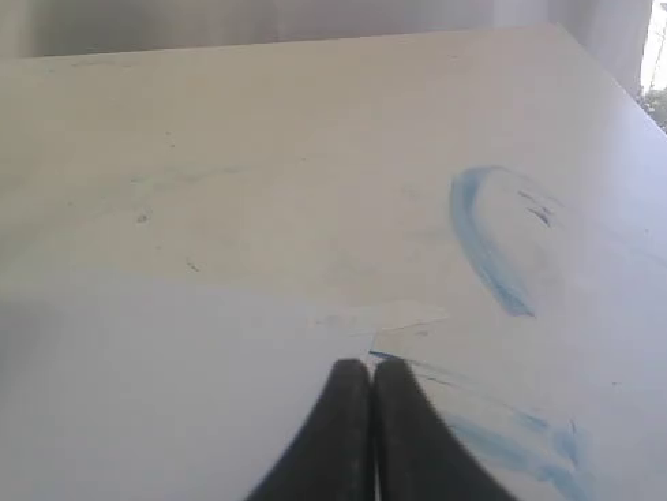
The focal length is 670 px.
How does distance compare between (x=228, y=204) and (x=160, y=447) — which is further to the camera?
(x=228, y=204)

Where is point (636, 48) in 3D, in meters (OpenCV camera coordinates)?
(0.356, -0.238, 0.778)

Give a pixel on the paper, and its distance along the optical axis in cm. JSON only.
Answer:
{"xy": [128, 399], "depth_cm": 32.2}

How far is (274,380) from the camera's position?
0.33m

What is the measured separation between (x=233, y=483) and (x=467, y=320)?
0.470ft

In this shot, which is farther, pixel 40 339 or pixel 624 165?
pixel 624 165

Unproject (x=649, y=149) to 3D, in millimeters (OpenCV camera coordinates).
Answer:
(230, -74, 483)

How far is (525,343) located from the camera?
335mm

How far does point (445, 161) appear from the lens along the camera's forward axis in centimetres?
48.5

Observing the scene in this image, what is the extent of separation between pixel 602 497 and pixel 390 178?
260 mm

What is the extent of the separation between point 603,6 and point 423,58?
0.26 meters

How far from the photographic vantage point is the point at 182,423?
0.31 metres

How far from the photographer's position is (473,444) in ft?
0.95

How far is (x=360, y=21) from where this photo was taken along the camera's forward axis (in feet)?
2.49

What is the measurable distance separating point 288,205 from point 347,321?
4.76 inches

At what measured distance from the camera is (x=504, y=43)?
2.191 ft

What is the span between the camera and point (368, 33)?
76.7 cm

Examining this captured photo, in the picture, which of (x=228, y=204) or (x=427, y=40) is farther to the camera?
(x=427, y=40)
